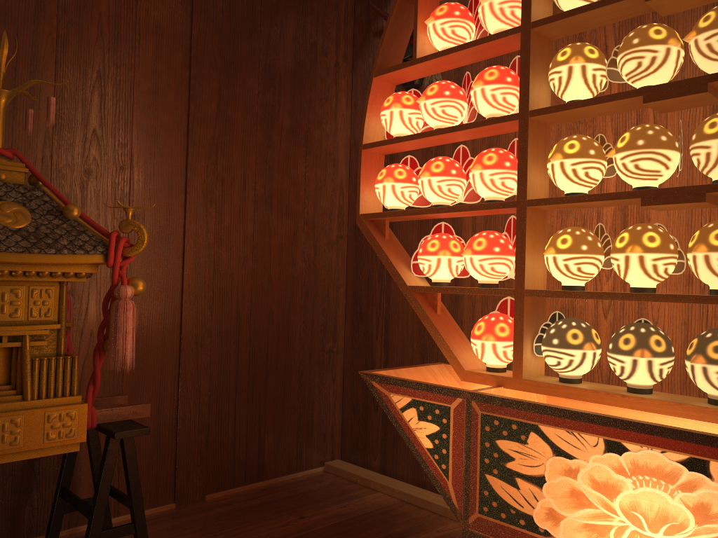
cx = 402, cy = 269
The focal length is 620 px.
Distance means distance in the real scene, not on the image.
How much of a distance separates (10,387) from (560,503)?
1.36 m

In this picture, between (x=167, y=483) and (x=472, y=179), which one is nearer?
(x=472, y=179)

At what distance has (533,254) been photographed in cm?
154

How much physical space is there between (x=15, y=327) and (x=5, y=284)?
113 mm

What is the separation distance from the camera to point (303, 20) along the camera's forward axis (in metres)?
2.76

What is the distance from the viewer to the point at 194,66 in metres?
2.38

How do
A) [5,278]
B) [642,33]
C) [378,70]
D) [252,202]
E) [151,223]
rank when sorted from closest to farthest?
[642,33] → [5,278] → [378,70] → [151,223] → [252,202]

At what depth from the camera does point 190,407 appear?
7.79ft

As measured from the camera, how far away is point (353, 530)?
7.11ft

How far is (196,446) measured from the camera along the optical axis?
2.39 meters

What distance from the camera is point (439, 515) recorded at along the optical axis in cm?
233

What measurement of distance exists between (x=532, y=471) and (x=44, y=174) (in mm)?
1766

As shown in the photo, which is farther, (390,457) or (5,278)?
(390,457)

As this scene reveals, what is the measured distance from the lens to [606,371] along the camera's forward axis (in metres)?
2.02

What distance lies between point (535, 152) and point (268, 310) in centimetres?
149

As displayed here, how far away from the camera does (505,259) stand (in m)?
1.60

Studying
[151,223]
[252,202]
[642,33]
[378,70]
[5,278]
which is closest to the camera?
[642,33]

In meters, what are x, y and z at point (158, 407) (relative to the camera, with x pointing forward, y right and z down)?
(2.30, -0.90, 0.51)

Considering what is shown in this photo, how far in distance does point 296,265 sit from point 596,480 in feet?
5.85

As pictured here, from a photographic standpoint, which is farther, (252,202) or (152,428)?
(252,202)

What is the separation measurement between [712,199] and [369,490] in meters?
1.87

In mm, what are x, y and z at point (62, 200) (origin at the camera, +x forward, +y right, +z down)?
(1656, -907, -183)

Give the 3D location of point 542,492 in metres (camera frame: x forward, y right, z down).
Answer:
(1.32, 0.30, 0.48)
